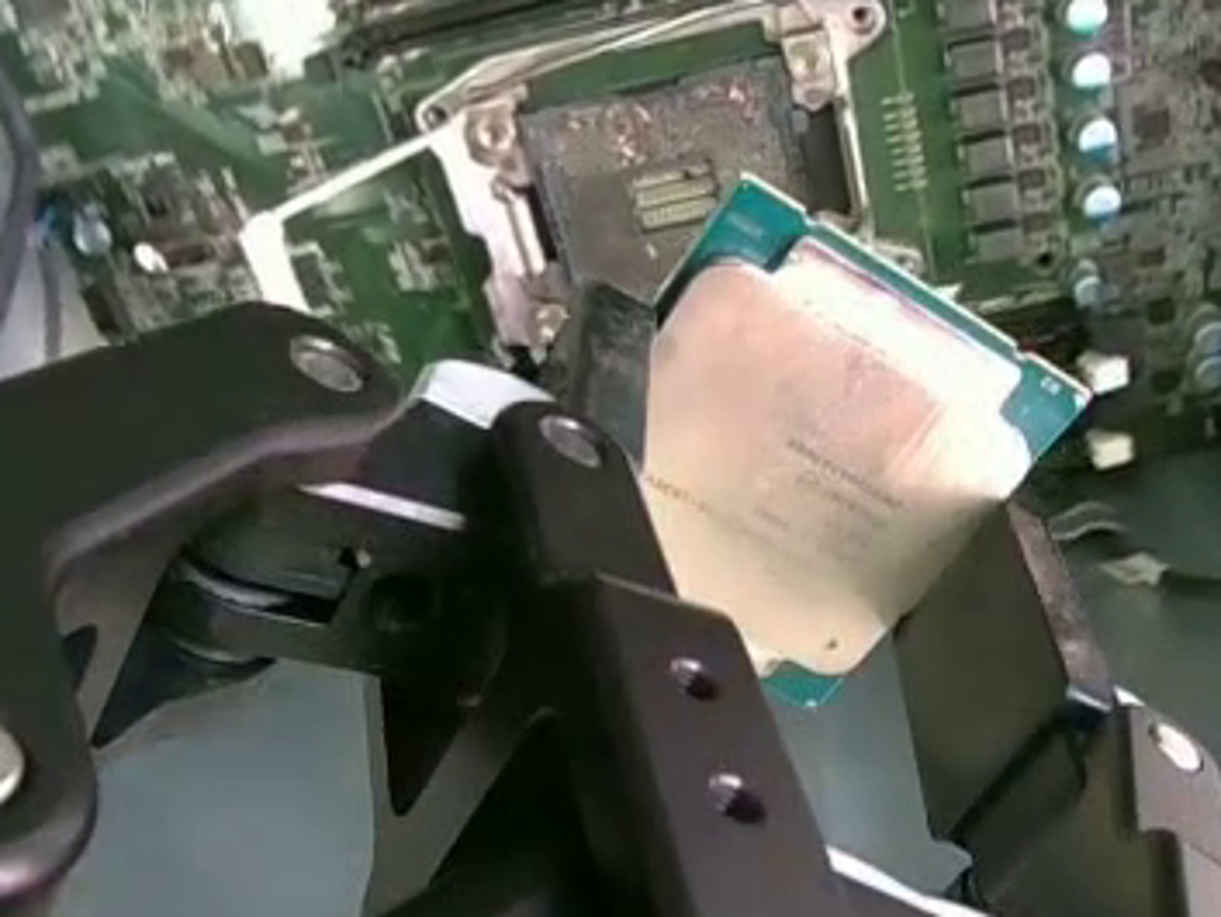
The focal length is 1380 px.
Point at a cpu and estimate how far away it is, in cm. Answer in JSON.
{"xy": [828, 451], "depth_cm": 14.6}
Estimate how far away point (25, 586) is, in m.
0.07
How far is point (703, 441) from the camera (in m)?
0.15
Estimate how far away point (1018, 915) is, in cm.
11.4
